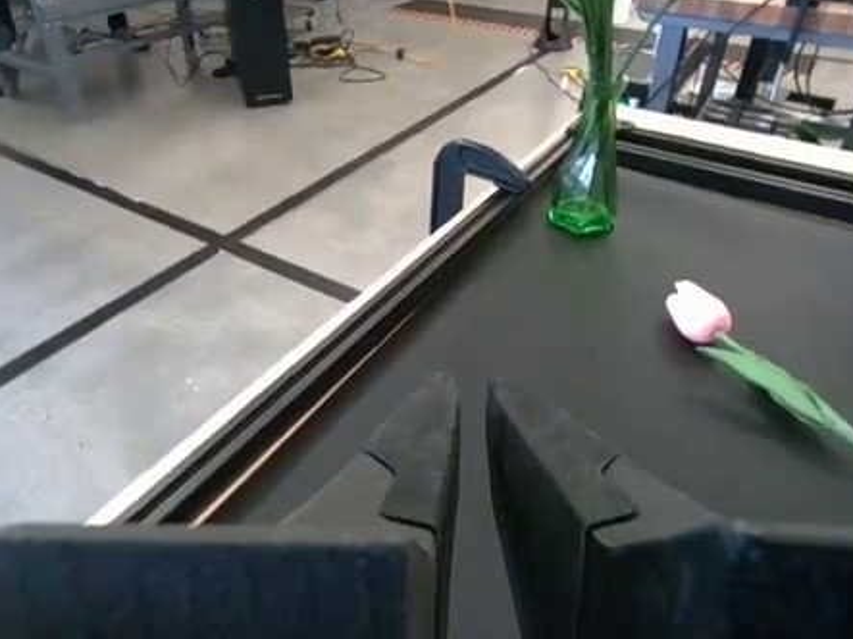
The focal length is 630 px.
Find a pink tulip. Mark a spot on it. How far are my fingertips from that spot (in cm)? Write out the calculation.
Where the fingertips would meet: pixel (478, 407), depth ≈ 11.0 cm
Pink tulip: pixel (699, 314), depth ≈ 41.4 cm
Forward = object depth - fingertip depth = 41.4 - 11.0 = 30.4 cm
Right of the fingertips ≈ 17.6 cm
Down from the fingertips ≈ -0.8 cm
Straight-line distance = √(forward² + right² + down²) = √(30.4² + 17.6² + (-0.8)²) = 35.1 cm
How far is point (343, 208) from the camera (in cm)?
236.0
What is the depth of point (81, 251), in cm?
212.0
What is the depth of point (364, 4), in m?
5.015
